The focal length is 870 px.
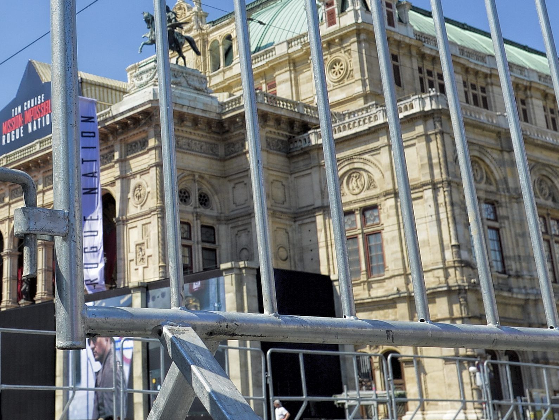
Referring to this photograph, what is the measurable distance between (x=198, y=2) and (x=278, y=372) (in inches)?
891

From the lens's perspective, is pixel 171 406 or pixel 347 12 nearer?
pixel 171 406

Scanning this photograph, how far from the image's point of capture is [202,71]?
35.3 metres

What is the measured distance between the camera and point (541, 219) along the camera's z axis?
107ft

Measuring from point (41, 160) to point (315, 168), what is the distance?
929 centimetres

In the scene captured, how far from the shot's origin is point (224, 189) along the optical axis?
30.5 m

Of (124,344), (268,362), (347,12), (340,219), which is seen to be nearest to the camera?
(340,219)

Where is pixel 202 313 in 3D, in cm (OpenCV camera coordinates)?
(-19, 25, 214)

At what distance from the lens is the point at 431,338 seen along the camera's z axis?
2515 millimetres

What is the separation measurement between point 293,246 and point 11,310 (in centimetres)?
1124

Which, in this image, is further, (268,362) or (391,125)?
(268,362)

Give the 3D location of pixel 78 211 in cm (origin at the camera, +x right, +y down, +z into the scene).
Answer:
(-50, 0, 214)

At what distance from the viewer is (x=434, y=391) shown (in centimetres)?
2699

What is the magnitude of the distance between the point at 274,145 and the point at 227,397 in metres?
28.8

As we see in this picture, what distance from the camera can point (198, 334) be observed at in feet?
6.91

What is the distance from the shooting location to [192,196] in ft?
97.8

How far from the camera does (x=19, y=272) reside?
102ft

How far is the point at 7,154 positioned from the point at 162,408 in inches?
1124

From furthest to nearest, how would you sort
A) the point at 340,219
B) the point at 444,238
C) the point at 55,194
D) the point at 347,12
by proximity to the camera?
the point at 347,12
the point at 444,238
the point at 340,219
the point at 55,194

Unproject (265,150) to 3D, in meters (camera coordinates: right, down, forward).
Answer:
(-0.47, -2.01, 29.34)

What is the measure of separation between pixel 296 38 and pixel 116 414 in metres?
25.8

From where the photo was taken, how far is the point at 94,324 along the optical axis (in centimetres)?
203

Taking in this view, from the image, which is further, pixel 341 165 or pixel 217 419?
pixel 341 165
